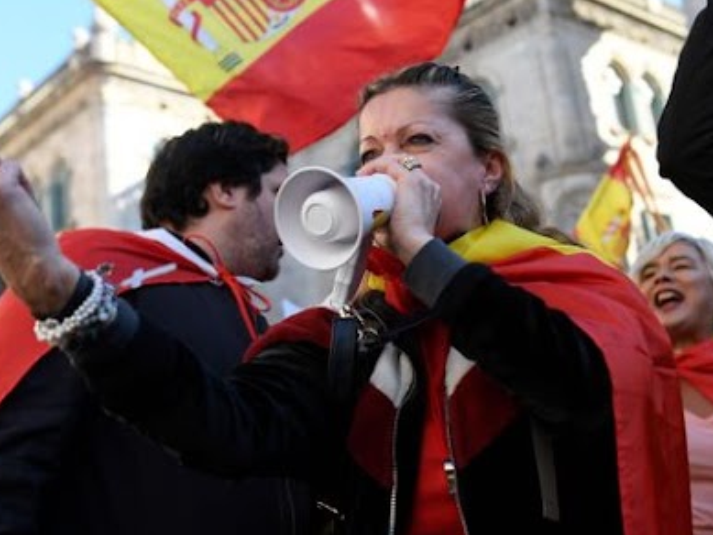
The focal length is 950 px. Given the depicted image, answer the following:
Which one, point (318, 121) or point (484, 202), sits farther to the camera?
point (318, 121)

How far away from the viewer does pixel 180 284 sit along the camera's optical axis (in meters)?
2.81

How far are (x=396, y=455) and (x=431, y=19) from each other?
2649mm

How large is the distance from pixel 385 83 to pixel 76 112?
26990 mm

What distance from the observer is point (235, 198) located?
10.8ft

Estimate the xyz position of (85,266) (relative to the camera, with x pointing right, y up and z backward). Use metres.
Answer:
(-0.75, 0.00, -2.67)

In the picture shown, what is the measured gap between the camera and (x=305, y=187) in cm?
172

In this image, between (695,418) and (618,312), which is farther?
(695,418)

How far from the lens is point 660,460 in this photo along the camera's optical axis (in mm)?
1775

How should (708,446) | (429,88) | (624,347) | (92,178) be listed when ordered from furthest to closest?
(92,178) > (708,446) > (429,88) > (624,347)

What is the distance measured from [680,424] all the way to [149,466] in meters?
1.28

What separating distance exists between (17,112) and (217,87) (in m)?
28.4

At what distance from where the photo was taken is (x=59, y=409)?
2367 mm

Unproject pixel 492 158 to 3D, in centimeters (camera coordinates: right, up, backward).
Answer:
(31, 25, -219)

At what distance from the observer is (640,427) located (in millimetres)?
1711

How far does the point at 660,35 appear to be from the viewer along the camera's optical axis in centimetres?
2359

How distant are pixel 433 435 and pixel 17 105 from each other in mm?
31272

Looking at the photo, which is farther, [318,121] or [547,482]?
[318,121]

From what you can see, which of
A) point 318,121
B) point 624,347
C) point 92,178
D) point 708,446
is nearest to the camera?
point 624,347

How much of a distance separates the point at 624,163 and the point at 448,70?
9326mm

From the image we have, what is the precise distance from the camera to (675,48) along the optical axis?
78.1 feet

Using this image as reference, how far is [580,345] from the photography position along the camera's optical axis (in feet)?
5.47

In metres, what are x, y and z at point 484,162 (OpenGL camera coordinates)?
(0.29, 0.24, -2.16)
